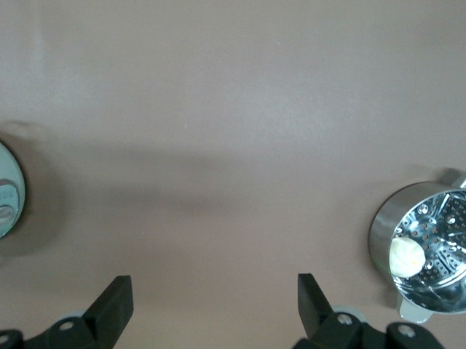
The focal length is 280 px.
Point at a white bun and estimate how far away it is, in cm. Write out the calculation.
Position in the image: (405, 256)
Edge pixels: (407, 237), (407, 278)
Size in pixels = 278 − 237 = 41 px
Actual size ≈ 7.9 cm
Distance = focal length × actual size / size in pixels = 280 × 7.9 / 41 = 54.0 cm
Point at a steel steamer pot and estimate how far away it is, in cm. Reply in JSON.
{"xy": [425, 251], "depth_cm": 58.1}
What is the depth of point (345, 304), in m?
0.601
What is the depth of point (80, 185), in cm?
57.2
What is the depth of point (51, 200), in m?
0.577
